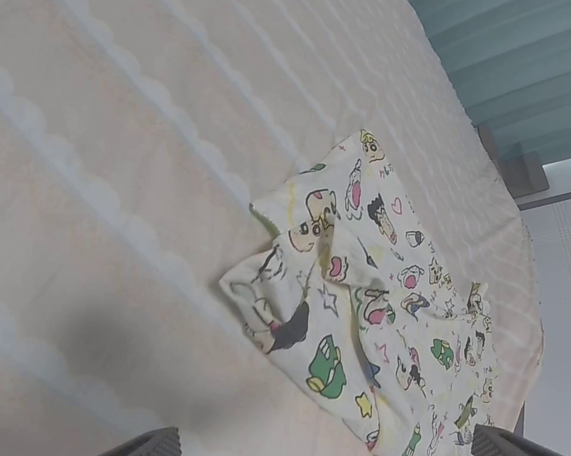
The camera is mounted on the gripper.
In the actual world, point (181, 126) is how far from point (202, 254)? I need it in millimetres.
It comes to 86 millimetres.

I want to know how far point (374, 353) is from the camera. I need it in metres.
0.222 metres from the camera.

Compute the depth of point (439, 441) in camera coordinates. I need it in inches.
About 11.4 inches from the camera.

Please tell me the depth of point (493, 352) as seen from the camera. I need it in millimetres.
Looks like 526 millimetres.

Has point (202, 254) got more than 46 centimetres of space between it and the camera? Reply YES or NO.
NO

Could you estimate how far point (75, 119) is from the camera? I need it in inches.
Around 6.1 inches.

